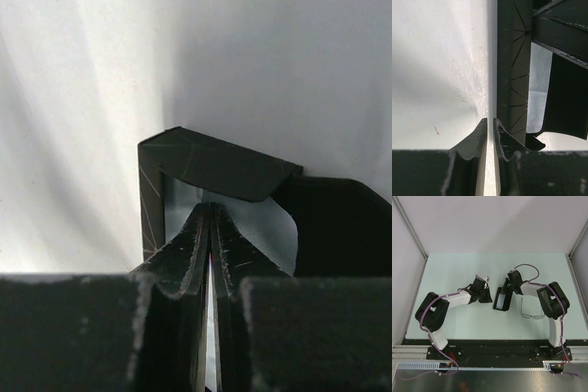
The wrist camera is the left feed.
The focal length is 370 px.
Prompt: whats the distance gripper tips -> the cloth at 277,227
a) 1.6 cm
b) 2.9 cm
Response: b) 2.9 cm

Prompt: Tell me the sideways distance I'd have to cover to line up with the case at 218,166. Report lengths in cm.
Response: Right 0.3 cm

